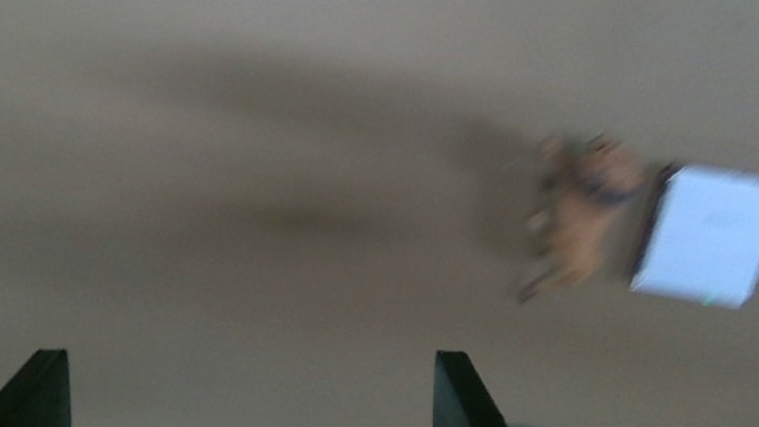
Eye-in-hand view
For a narrow frame that holds only half the photo, left or right, which half should go in so the phone is excluded? Answer: left
Would nudging the phone rightward in the camera's view give it more room from the lion statue? Answer: yes
If this photo were rotated 180 degrees, would the lion statue end up left of centre? Answer: yes
